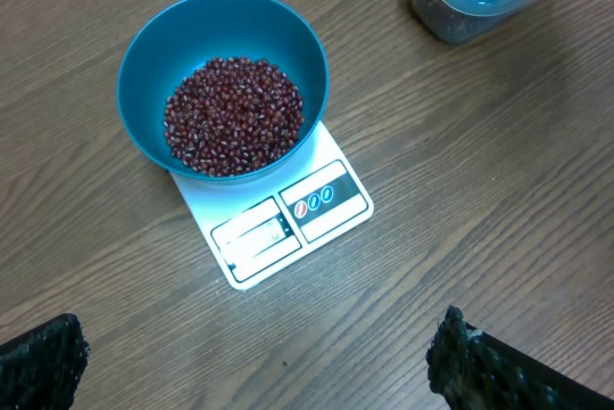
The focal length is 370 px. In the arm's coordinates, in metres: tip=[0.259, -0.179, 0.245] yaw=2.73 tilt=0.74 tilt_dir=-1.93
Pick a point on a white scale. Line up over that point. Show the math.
White scale: at (267, 220)
Spot straight below the gripper: (275, 322)
Error right in the picture ≈ -0.007 m
Error up in the picture ≈ 0.090 m
Picture right, in the arm's axes = (cos(yaw), sin(yaw)) = (cos(2.73), sin(2.73)) = (-0.916, 0.400)
Picture up, in the arm's axes = (-sin(yaw), cos(yaw)) = (-0.400, -0.916)
Move = error right × picture right + error up × picture up = -0.007 × (-0.916, 0.400) + 0.090 × (-0.400, -0.916) = (-0.030, -0.085) m
Target = tip + move = (0.259, -0.179) + (-0.030, -0.085) = (0.229, -0.264) m
Length of the move = √((-0.030)² + (-0.085)²) = 0.090 m
Lined up before the move (within 0.02 m)? 0.090 ≥ 0.02, so no
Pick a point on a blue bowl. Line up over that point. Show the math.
Blue bowl: at (201, 30)
Spot straight below the gripper: (275, 322)
Error right in the picture ≈ -0.067 m
Error up in the picture ≈ 0.251 m
Picture right, in the arm's axes = (cos(yaw), sin(yaw)) = (cos(2.73), sin(2.73)) = (-0.916, 0.400)
Picture up, in the arm's axes = (-sin(yaw), cos(yaw)) = (-0.400, -0.916)
Move = error right × picture right + error up × picture up = -0.067 × (-0.916, 0.400) + 0.251 × (-0.400, -0.916) = (-0.039, -0.257) m
Target = tip + move = (0.259, -0.179) + (-0.039, -0.257) = (0.220, -0.436) m
Length of the move = √((-0.039)² + (-0.257)²) = 0.260 m
Lined up before the move (within 0.02 m)? 0.260 ≥ 0.02, so no
